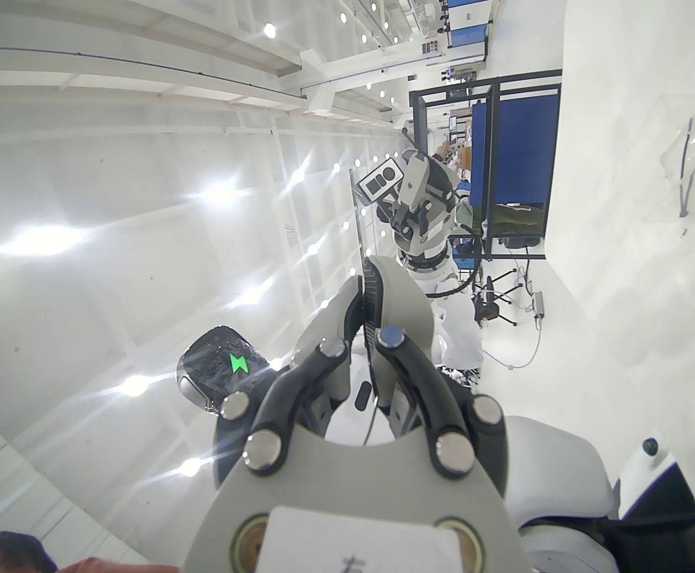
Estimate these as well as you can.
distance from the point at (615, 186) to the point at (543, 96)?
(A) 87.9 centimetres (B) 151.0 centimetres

(B)

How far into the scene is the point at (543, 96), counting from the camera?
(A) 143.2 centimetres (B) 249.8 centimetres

(A)

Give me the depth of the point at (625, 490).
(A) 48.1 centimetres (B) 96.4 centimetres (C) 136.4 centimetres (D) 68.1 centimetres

(D)

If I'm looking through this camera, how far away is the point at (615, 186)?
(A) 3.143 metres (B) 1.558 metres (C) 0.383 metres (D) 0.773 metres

(C)

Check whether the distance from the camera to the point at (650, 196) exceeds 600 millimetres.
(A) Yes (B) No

(B)

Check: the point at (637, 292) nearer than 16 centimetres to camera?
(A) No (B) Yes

(A)

